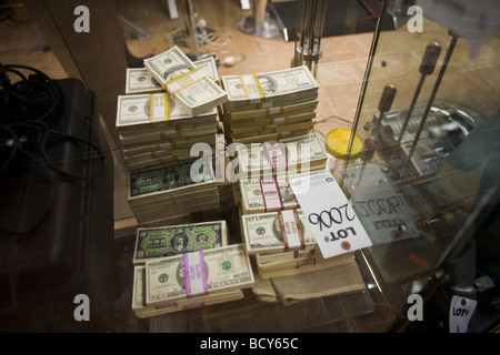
Determine whether the handwritten price tag at (329, 214) or the yellow round object at (343, 143) is closer to the camera.
(A) the yellow round object
(B) the handwritten price tag
-> (B)
Looking at the yellow round object at (343, 143), how wide is it?
(A) 6.9 cm
(B) 3.4 cm
-> (A)
Need the handwritten price tag at (329, 214)'s length.
(A) 27.9 cm
(B) 12.9 cm
-> (B)
